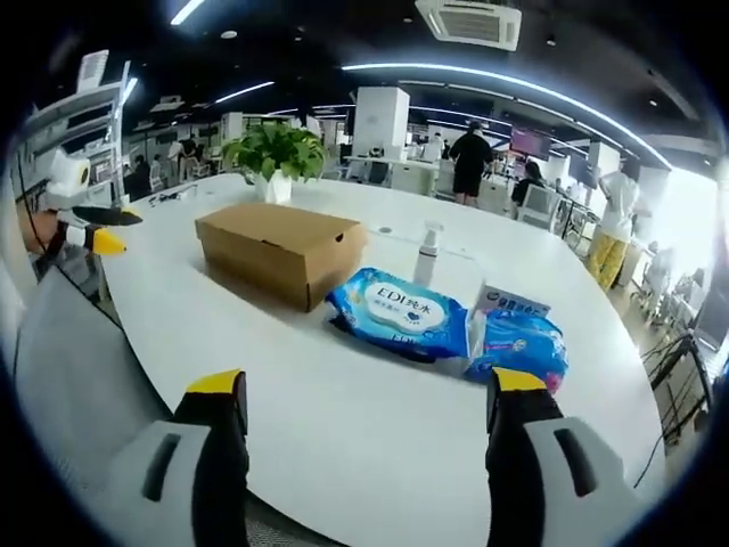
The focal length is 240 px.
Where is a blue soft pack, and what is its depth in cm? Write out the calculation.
Location: (403, 318)
Edges: (334, 290), (466, 342)
Span in pixels = √((466 − 334)² + (342 − 290)²) = 142 px
Real span ≈ 17.3 cm
Distance from the camera = focal length × real span ÷ span in pixels = 240 × 17.3 ÷ 142 = 29.2 cm
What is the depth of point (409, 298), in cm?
32.2
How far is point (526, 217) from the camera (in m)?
2.22
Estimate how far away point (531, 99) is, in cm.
299.7
